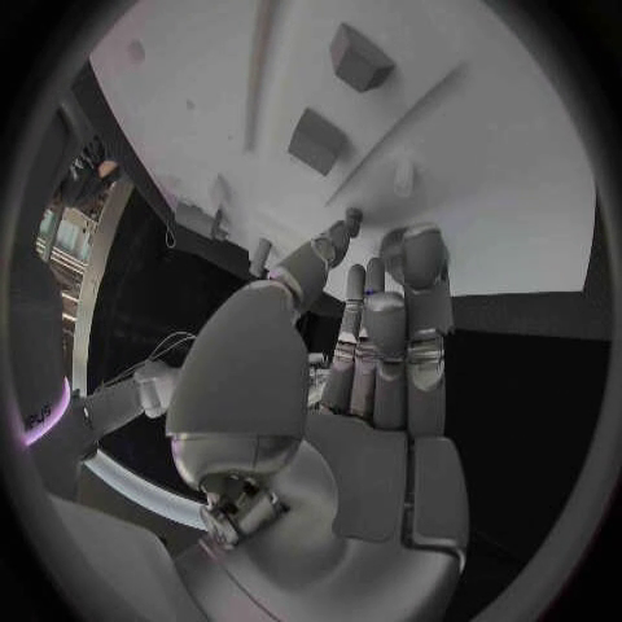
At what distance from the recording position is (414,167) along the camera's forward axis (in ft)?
0.24

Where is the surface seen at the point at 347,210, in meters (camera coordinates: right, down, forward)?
(0.026, -0.062, 0.126)

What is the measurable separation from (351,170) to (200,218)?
0.19 m

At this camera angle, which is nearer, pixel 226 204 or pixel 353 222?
pixel 353 222

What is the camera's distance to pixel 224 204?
0.576 ft

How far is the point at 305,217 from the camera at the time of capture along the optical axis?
0.15 metres

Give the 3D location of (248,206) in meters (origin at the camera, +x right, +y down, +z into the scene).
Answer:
(-0.070, -0.089, 0.167)

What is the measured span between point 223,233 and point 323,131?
237 millimetres

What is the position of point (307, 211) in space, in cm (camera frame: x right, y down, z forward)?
(-0.5, -6.9, 14.4)

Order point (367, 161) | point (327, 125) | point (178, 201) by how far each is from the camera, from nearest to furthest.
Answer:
point (327, 125) < point (367, 161) < point (178, 201)

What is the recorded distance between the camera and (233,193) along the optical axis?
152mm

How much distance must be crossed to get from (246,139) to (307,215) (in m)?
0.08

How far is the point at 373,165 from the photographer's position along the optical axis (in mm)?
84

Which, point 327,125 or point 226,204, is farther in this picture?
point 226,204

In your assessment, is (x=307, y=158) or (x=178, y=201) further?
(x=178, y=201)

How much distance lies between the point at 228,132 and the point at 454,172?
131mm

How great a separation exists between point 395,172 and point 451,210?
0.04m

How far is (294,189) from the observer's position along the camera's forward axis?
0.404 ft

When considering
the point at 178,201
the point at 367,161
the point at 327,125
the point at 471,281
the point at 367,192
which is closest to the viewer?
the point at 327,125

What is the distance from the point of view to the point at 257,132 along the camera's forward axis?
85 millimetres

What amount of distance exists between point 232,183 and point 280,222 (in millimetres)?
58

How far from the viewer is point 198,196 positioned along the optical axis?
149mm

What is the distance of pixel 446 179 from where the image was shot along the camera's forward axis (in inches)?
2.67
